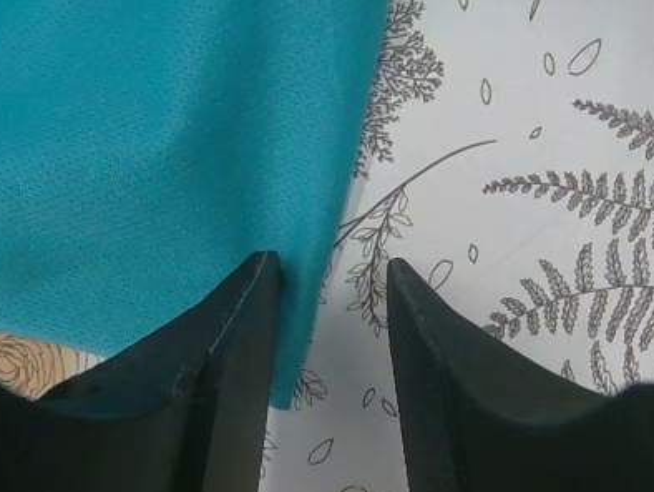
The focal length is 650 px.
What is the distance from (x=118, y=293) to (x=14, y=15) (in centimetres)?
6.7

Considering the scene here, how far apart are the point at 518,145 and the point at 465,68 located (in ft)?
0.070

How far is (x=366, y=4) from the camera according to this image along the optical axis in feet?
0.449

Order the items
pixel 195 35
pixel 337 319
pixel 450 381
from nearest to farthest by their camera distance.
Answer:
pixel 450 381 < pixel 195 35 < pixel 337 319

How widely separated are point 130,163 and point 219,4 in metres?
0.040

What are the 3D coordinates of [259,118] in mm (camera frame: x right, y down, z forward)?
(-15, -28, 142)

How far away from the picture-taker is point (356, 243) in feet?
0.504

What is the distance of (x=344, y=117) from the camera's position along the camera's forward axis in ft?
0.468

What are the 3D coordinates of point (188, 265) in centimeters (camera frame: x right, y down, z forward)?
(-3.1, 0.4, 14.9)

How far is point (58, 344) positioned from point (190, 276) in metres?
0.037

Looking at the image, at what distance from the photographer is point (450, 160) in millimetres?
149

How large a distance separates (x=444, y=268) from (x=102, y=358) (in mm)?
86

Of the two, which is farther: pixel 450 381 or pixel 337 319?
pixel 337 319

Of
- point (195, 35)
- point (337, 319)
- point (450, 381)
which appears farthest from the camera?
point (337, 319)

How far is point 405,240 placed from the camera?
15.2 centimetres

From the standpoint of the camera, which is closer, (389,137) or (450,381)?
(450,381)

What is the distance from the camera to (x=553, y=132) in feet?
0.480

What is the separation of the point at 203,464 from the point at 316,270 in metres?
0.087

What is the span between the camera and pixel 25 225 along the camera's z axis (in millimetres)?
145

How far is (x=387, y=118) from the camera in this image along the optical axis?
0.489 ft

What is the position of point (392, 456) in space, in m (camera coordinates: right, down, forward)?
(0.016, 0.050, 0.160)

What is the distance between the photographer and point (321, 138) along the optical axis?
0.142 meters

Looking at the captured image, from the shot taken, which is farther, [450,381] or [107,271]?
[107,271]
